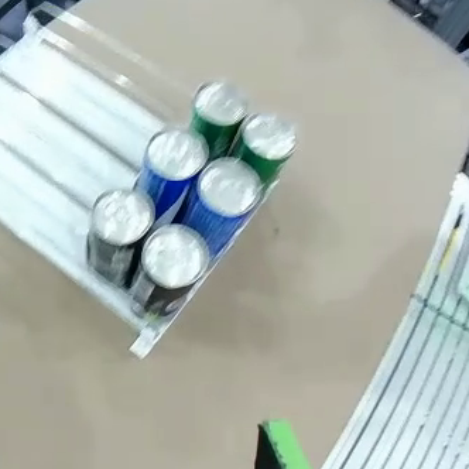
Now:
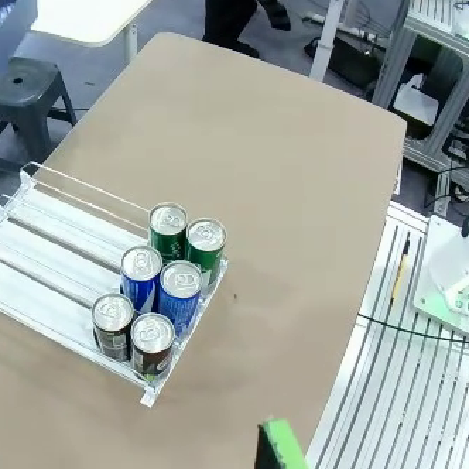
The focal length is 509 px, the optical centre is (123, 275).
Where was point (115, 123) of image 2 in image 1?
out of view
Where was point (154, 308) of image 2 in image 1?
[175, 223]
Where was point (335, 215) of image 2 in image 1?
[403, 161]
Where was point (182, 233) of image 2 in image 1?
[235, 127]
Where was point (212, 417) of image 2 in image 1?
[223, 383]
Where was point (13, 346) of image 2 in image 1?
out of view
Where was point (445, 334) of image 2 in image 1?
out of view
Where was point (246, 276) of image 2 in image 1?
[292, 207]
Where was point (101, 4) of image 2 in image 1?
out of view
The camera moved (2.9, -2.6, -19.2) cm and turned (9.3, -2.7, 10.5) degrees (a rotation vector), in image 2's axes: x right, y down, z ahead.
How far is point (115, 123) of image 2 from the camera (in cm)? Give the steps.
Same point in image 1: out of view, so can't triangulate
Depth by eye ≈ 93.9 cm
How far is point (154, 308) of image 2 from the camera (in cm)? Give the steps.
Same point in image 1: (175, 223)
Lens distortion: small
With the camera's turn undone = (175, 223) rotated by (-9.3, 2.7, -10.5) degrees = (196, 295)
Parallax in x = 196 - 154 = 42 px
Pixels from centre = 196 - 123 = 73 px
Depth = (focal length × move right - pixels from centre × move ahead) / parallax = (509 × 2.9 - 73 × (-19.2)) / 42 = (1476.1 - (-1401.6)) / 42 = 2877.7 / 42 = 68.5 cm
